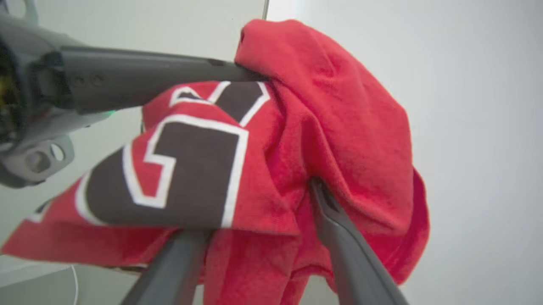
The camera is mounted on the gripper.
### Depth of the spot at (x=312, y=21) from the viewer (m)? Format: JSON
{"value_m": 0.697}

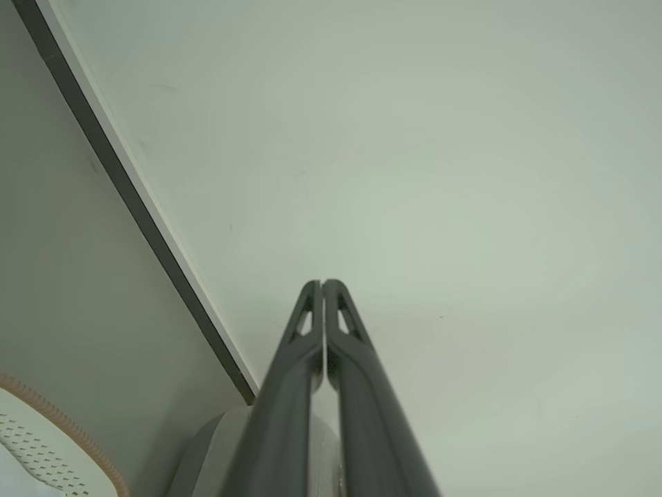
### Depth of the spot at (x=101, y=292) from the viewer (m)? Format: JSON
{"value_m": 0.571}

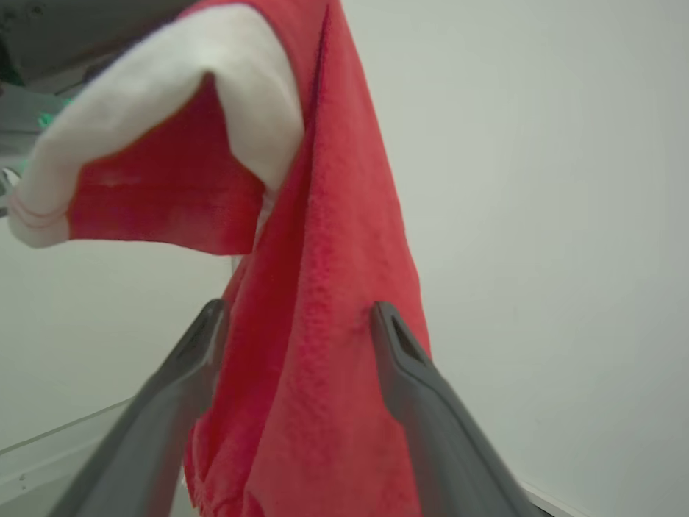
### Depth of the spot at (x=53, y=397) from the viewer (m)? Format: JSON
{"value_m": 0.561}

